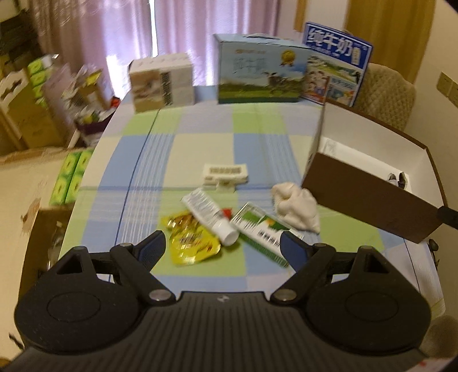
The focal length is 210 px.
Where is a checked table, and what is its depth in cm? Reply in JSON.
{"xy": [200, 137], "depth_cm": 51.1}
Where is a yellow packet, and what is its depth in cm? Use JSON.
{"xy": [190, 239], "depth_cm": 32.6}
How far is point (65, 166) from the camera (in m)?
0.67
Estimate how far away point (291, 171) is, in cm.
45.1
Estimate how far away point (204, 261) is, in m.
0.32
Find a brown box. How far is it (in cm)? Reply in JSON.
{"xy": [369, 206], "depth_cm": 33.2}
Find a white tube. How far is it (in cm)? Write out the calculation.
Pixel: (210, 213)
Opposite edges: (203, 225), (220, 208)
Size in pixels = √((220 − 203)² + (225 − 208)²) = 24 px
Physical size ≈ 4.0 cm
Distance = focal length × physical size / size in pixels = 210 × 4.0 / 24 = 35.0 cm
